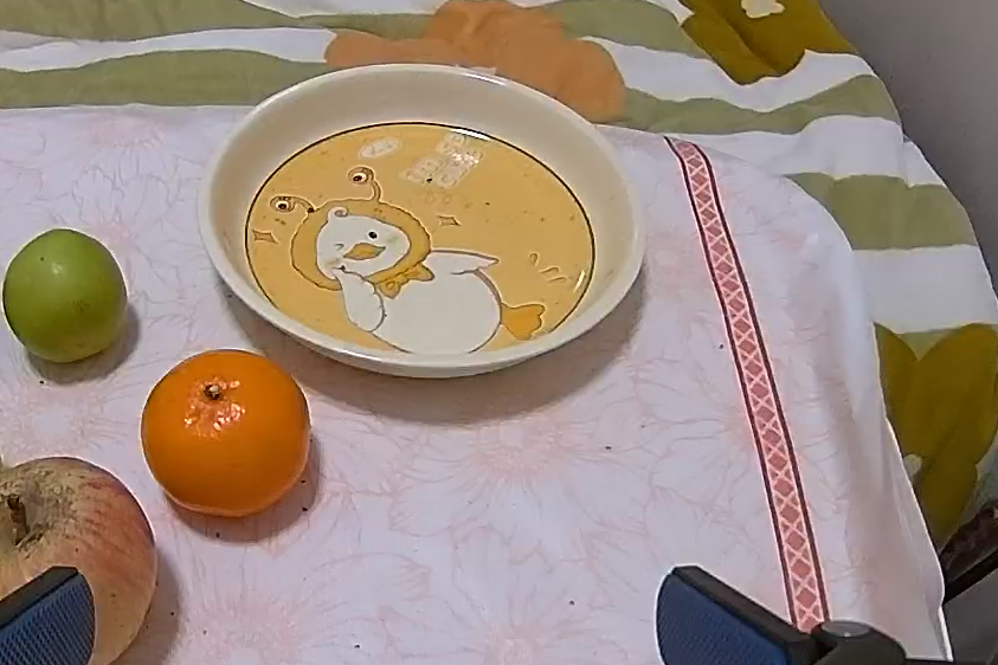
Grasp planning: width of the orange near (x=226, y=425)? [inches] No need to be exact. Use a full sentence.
The true width of the orange near (x=226, y=425) is 2 in.

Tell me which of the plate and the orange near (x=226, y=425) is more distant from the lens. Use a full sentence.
Of the two, the plate and the orange near (x=226, y=425), the farther is the plate.

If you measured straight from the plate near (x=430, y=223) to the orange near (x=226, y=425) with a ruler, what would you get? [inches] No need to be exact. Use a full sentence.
The distance from the plate near (x=430, y=223) to the orange near (x=226, y=425) is 6 in.

